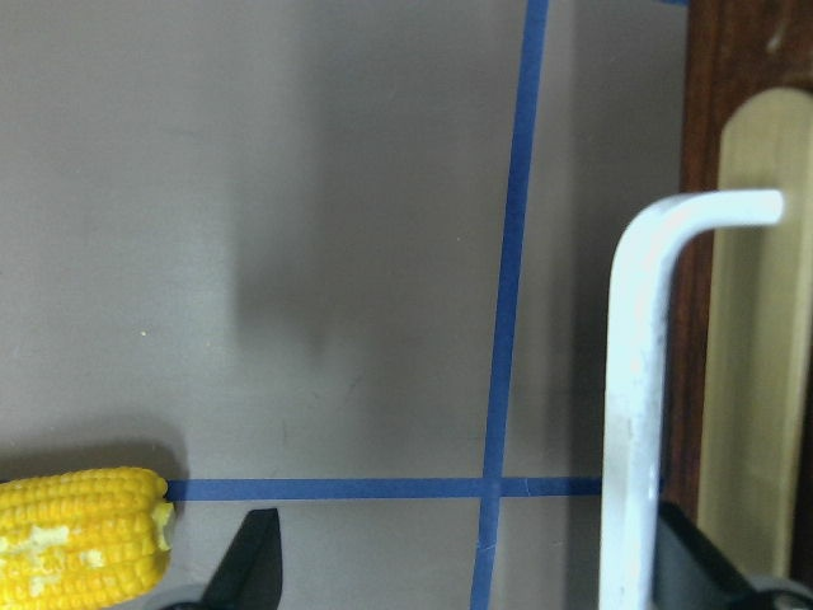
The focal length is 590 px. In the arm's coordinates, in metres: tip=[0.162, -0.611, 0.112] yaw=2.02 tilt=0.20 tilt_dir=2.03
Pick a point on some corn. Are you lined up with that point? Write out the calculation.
Corn: at (83, 536)
Going straight down, the gripper lands at: (388, 404)
Gap right in the image ≈ -0.119 m
Gap up in the image ≈ -0.028 m
Image right, in the arm's axes = (cos(yaw), sin(yaw)) = (cos(2.02), sin(2.02)) = (-0.434, 0.901)
Image up, in the arm's axes = (-sin(yaw), cos(yaw)) = (-0.901, -0.434)
Move = gap right × image right + gap up × image up = -0.119 × (-0.434, 0.901) + (-0.028) × (-0.901, -0.434) = (0.077, -0.095) m
Target = tip + move = (0.162, -0.611) + (0.077, -0.095) = (0.239, -0.706) m
Length of the move = √(0.077² + (-0.095)²) = 0.122 m
Lined up (within 0.02 m)? 0.122 ≥ 0.02, so no
